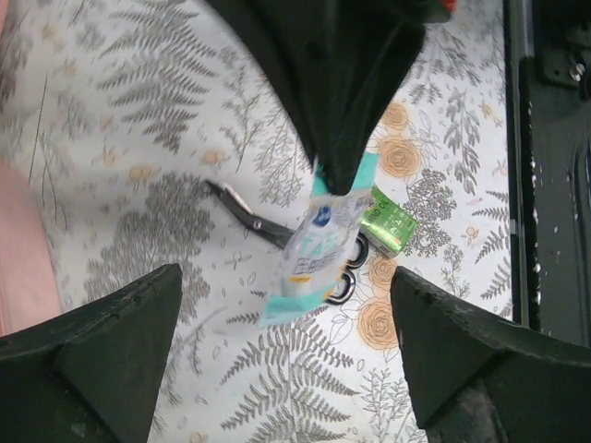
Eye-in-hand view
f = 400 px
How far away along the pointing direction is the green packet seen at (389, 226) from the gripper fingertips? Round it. Around 12 cm forward.
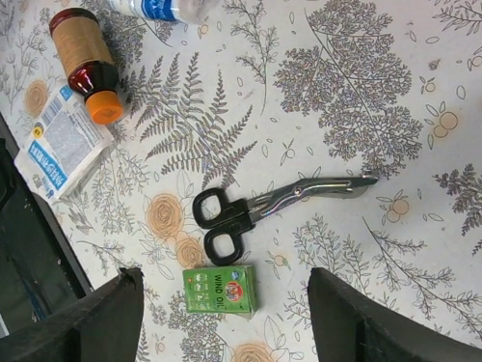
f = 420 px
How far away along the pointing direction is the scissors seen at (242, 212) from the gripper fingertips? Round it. Around 13 cm forward.
